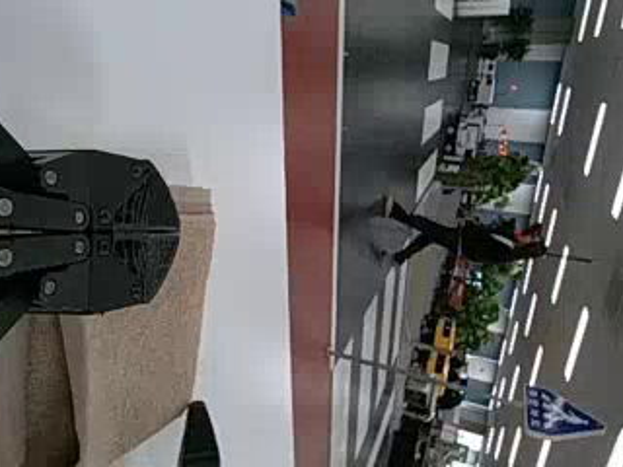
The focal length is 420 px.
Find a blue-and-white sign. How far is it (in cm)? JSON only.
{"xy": [555, 415], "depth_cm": 286.3}
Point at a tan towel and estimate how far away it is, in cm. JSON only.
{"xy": [150, 359], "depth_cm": 30.5}
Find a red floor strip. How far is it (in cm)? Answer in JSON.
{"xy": [314, 195], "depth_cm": 286.3}
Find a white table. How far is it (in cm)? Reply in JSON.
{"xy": [242, 292], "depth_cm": 47.4}
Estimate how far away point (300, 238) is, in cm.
276.3
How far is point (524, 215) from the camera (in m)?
12.893
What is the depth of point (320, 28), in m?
2.541
